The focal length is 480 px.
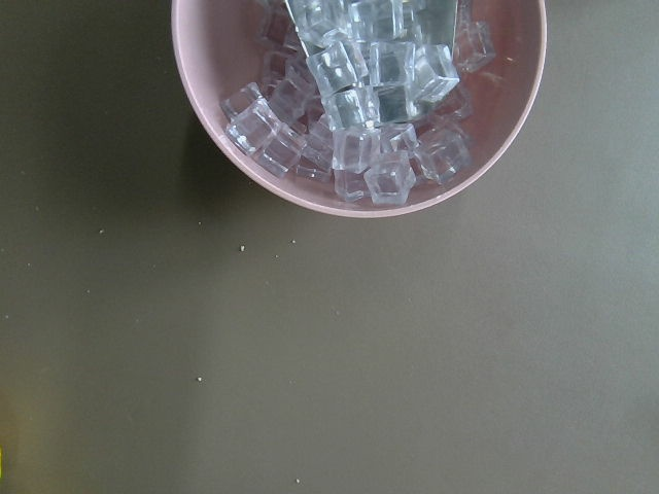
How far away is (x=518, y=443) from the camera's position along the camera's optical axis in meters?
0.370

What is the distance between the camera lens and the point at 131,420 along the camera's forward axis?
34.3 cm

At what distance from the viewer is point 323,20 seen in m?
0.256

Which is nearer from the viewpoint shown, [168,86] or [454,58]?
[454,58]

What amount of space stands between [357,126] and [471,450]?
0.862ft

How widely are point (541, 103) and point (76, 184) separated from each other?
0.345m

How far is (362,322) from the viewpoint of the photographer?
356mm

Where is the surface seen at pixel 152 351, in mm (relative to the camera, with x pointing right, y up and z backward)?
(-128, -76, -342)

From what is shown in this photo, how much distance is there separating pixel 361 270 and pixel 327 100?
13.5 centimetres

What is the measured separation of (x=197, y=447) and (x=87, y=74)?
27.7 cm

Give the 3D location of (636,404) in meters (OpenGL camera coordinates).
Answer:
(0.244, -0.127, -0.378)

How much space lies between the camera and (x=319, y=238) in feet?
1.149

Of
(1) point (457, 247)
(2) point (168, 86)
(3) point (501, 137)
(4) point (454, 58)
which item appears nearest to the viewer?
(3) point (501, 137)

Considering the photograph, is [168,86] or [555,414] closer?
[168,86]

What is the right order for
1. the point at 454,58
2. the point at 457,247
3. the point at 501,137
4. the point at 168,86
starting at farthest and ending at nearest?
the point at 457,247
the point at 168,86
the point at 454,58
the point at 501,137

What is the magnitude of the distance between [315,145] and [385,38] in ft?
0.238

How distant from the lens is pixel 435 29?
10.62 inches

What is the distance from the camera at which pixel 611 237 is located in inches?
14.60

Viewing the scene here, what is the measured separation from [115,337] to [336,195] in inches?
7.42

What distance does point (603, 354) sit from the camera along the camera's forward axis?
0.374m

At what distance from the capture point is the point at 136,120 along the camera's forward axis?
1.100 feet

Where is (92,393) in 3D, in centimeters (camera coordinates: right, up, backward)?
(-17.0, -10.6, -34.0)

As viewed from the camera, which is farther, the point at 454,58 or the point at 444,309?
the point at 444,309
